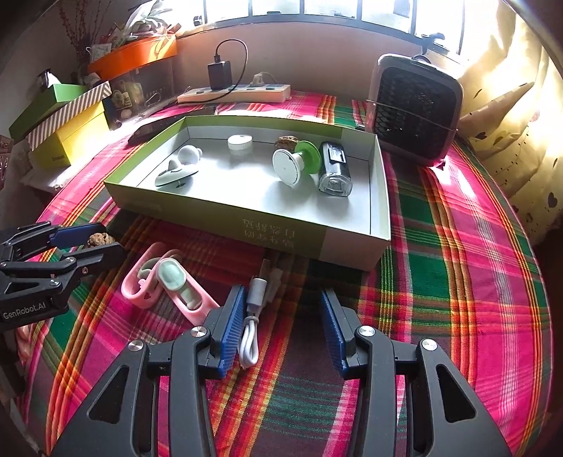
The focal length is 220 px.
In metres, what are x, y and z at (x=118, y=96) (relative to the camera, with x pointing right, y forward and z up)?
(-0.460, 0.386, 0.396)

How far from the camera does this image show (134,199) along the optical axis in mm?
153

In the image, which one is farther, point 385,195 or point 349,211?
point 349,211

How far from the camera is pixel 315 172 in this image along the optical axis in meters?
0.19

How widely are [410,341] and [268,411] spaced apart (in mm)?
92

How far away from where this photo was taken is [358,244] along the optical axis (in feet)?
0.39

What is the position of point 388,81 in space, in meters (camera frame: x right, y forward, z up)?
(0.123, 0.176, 0.174)

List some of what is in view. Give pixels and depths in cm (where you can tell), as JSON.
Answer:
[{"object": "small heater", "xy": [415, 109], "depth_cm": 17.8}, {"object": "walnut", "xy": [100, 239], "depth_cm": 13.9}, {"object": "white USB cable", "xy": [252, 316]}, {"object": "shallow green-and-white box", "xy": [267, 225], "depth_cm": 12.8}]

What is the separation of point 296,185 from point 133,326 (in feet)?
0.57

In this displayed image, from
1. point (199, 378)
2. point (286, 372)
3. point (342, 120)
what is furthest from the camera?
point (342, 120)

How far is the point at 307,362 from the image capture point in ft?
0.34

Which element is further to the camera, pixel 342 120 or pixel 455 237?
pixel 342 120

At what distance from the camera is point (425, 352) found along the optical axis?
0.190 feet

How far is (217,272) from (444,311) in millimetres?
162

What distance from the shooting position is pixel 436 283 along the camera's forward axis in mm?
128

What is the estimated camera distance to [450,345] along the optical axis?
9.8 centimetres

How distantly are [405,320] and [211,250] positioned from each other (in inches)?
5.54

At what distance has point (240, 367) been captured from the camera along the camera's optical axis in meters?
0.10
